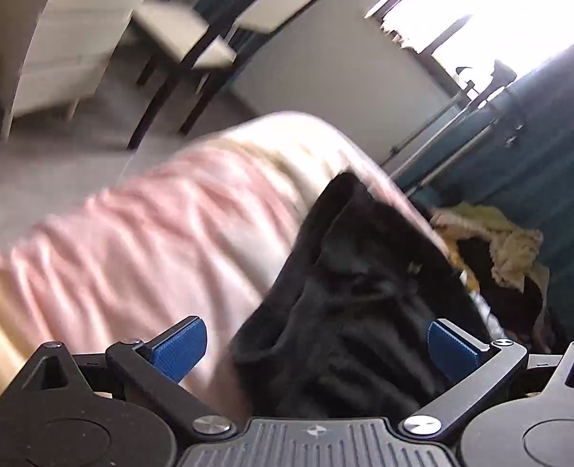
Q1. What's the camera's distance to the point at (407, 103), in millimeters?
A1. 1540

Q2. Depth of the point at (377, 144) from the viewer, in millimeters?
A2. 1654

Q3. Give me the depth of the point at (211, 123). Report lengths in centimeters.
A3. 154.1

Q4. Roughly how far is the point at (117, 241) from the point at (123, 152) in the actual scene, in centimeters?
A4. 100.0

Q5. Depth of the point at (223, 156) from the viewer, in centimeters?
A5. 38.5

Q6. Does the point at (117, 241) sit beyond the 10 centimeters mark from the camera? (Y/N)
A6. Y

